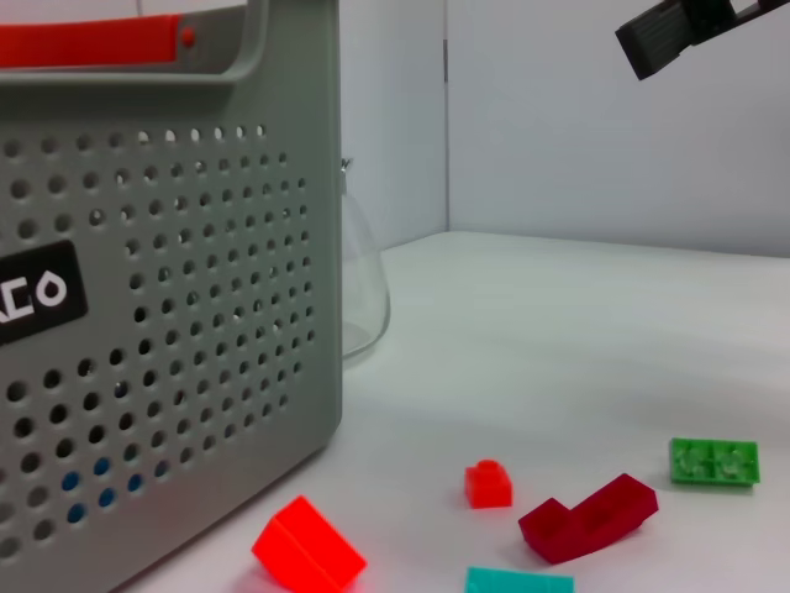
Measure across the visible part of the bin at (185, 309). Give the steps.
True span ≈ 15.4 cm
Edge pixels: (171, 69), (171, 551)
Apparent span = 551 − 69 = 482 px
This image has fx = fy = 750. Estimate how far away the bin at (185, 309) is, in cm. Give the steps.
Distance = focal length × true span ÷ apparent span = 750 × 15.4 ÷ 482 = 24.0 cm
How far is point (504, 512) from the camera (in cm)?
28.5
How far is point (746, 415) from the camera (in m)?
0.360
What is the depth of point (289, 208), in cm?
28.1
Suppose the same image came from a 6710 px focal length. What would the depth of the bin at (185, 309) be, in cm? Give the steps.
Distance = focal length × true span ÷ apparent span = 6710 × 15.4 ÷ 482 = 214.4 cm
